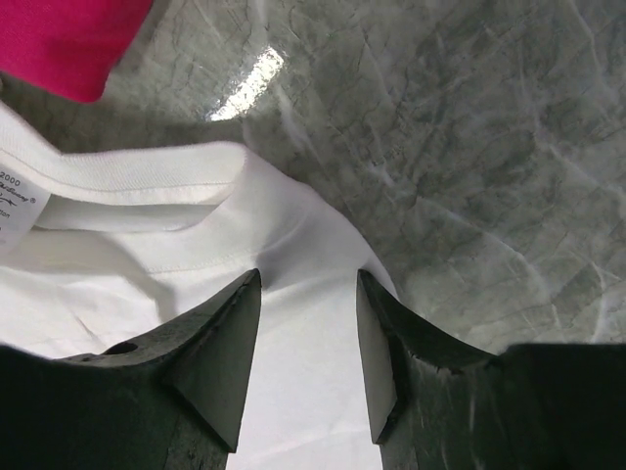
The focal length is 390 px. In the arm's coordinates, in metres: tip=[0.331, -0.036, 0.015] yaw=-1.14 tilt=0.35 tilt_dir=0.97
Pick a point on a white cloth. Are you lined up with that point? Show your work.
White cloth: at (142, 232)
Where the gripper would land: (310, 270)
Gap right in the image ≈ -0.071 m
Gap up in the image ≈ 0.011 m
Image right, in the arm's axes = (cos(yaw), sin(yaw)) = (cos(-1.14), sin(-1.14)) = (0.418, -0.909)
Image up, in the arm's axes = (-sin(yaw), cos(yaw)) = (0.909, 0.418)
Move = gap right × image right + gap up × image up = -0.071 × (0.418, -0.909) + 0.011 × (0.909, 0.418) = (-0.020, 0.069) m
Target = tip + move = (0.331, -0.036) + (-0.020, 0.069) = (0.311, 0.033) m
Distance to move = √((-0.020)² + 0.069²) = 0.072 m
Lined up (within 0.02 m)? 0.072 ≥ 0.02, so no
